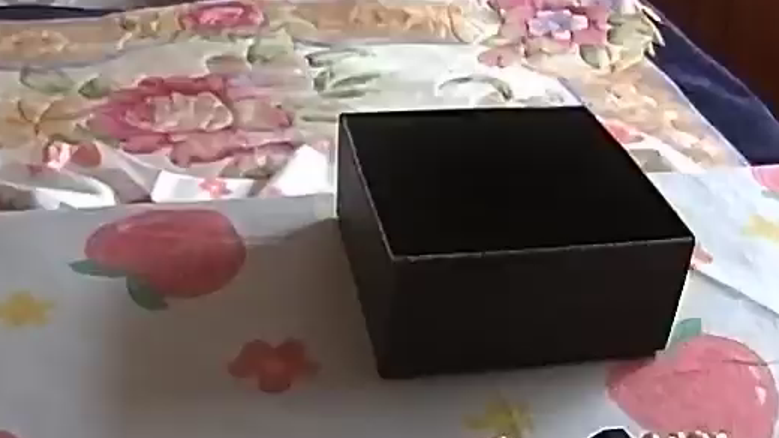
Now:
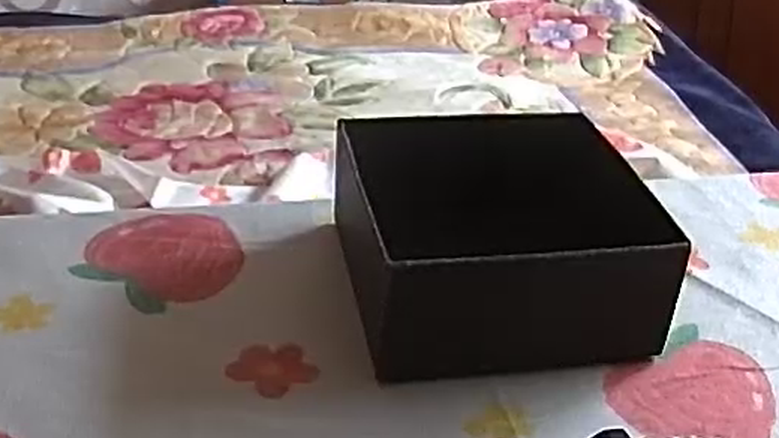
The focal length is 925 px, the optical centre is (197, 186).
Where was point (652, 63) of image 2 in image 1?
[652, 54]
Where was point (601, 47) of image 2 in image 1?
[601, 38]
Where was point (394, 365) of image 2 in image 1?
[397, 360]
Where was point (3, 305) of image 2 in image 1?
[4, 301]
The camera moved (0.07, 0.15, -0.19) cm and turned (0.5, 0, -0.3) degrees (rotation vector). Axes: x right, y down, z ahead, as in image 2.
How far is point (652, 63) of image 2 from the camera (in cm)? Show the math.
Match in image 1: (652, 54)
Lens distortion: too large to triangulate
Depth ~ 134.4 cm
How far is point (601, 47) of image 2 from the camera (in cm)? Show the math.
Match in image 1: (601, 38)
Lens distortion: too large to triangulate
Depth ~ 138.6 cm
